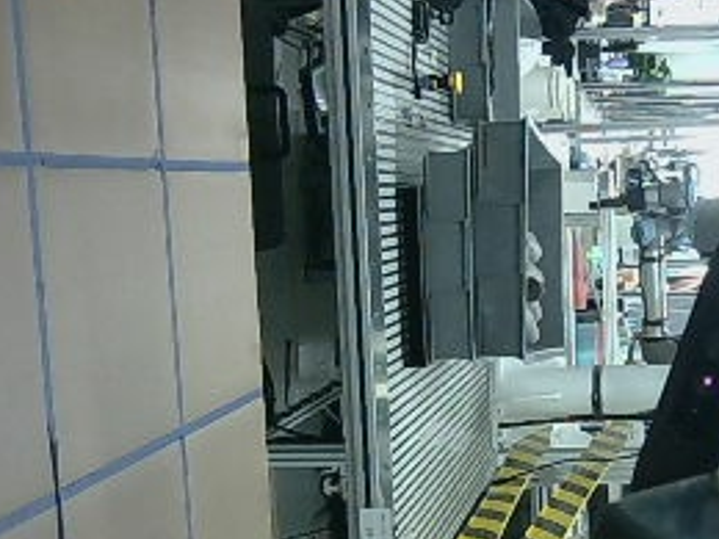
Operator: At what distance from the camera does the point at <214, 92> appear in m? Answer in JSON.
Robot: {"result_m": 1.30}
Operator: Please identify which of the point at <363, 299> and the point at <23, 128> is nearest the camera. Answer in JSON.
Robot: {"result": "point at <23, 128>"}
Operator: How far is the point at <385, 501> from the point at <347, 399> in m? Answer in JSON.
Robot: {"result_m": 0.17}
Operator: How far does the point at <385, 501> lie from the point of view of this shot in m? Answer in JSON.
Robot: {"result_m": 1.92}
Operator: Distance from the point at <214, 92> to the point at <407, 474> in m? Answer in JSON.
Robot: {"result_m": 0.92}
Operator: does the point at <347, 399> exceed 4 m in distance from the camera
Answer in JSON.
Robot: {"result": false}
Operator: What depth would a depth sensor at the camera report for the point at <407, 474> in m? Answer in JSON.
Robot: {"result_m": 2.04}
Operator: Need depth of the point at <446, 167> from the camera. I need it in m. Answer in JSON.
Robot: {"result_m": 2.17}
